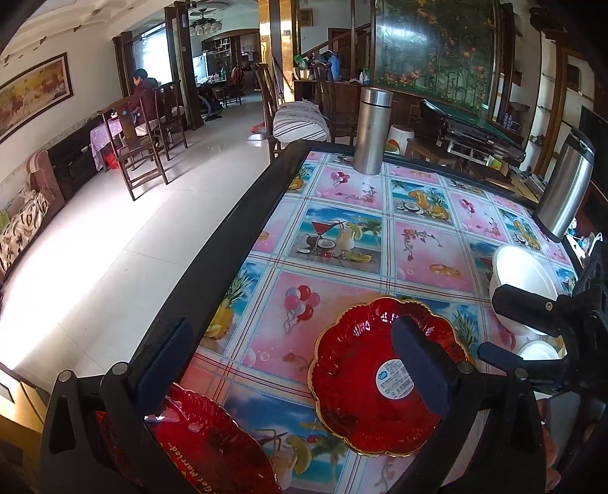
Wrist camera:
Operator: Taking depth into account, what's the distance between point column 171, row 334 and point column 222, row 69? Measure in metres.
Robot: approx. 6.2 metres
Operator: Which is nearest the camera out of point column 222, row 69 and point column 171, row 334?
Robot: point column 171, row 334
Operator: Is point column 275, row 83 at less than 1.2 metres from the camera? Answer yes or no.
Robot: no
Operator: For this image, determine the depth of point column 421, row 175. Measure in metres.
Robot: approx. 0.5 metres
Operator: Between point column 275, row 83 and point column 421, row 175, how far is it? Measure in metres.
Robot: approx. 2.9 metres
